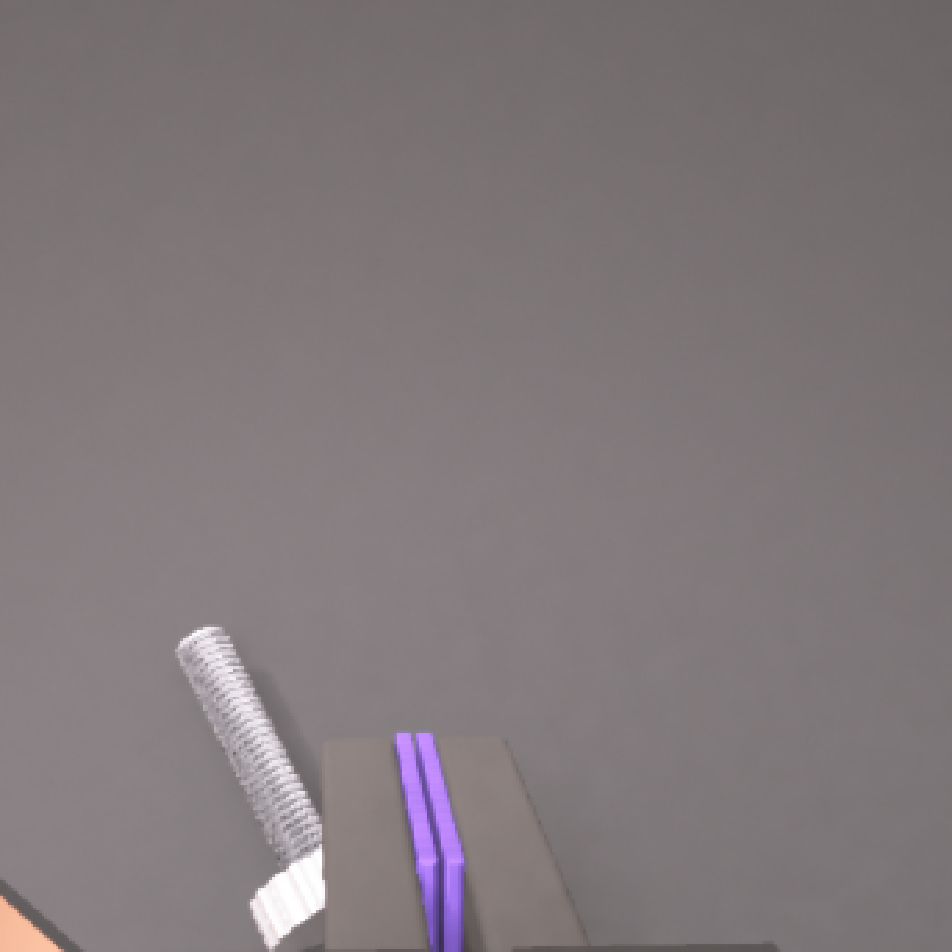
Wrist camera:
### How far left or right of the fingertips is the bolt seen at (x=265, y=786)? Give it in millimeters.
Left by 17 millimeters

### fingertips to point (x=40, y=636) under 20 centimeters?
Yes

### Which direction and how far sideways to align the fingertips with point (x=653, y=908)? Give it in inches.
Right by 1.3 inches

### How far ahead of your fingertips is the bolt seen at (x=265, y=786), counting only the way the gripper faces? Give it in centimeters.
Approximately 3.1 centimeters

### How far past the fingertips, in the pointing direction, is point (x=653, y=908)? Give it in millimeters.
Approximately 28 millimeters

